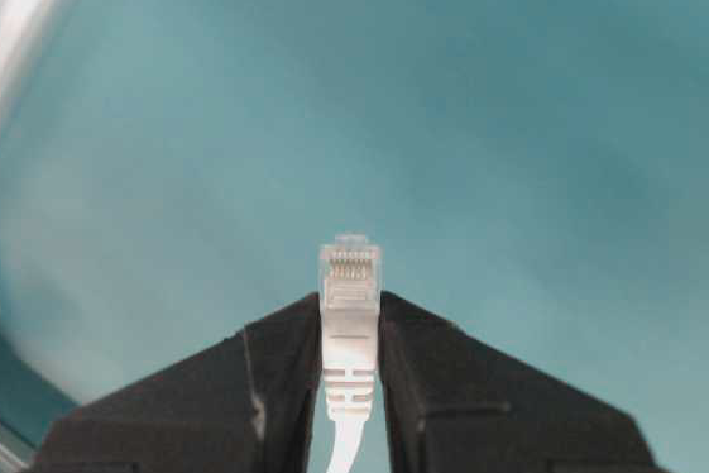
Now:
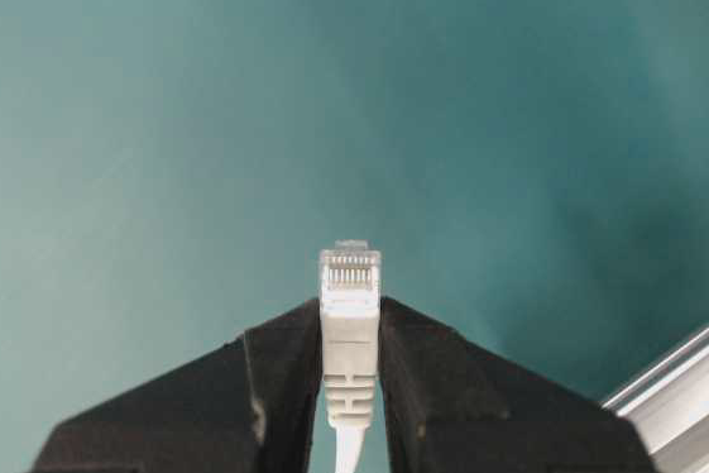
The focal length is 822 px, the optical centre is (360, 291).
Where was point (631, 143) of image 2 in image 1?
out of view
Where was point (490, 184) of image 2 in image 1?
out of view
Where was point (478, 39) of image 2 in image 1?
out of view
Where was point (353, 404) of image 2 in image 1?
moved
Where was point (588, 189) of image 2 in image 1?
out of view
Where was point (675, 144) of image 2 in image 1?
out of view
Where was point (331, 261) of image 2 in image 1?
moved
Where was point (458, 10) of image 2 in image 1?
out of view
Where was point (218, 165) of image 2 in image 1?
out of view
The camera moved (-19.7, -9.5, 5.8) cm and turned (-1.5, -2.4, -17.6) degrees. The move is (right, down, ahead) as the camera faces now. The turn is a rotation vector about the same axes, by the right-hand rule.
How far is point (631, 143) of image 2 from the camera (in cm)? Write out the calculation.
Same point in image 1: out of view, so can't triangulate
Depth ≈ 19.8 cm
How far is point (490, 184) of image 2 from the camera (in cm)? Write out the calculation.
Same point in image 1: out of view, so can't triangulate
Depth ≈ 20.6 cm
